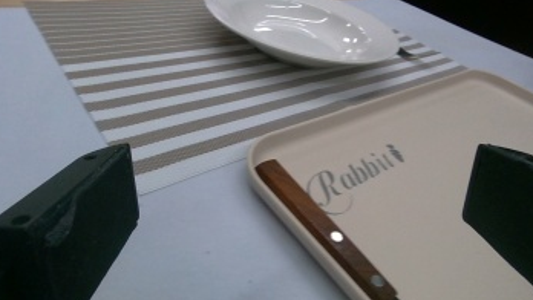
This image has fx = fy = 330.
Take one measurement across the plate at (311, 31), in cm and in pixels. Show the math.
True size ≈ 19.8 cm
Edges: (206, 5), (397, 49)
Size in pixels = √((397 − 206)² + (49 − 5)²) = 196 px
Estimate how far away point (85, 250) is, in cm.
6.7
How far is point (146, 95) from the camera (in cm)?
25.3
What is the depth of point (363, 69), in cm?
37.3
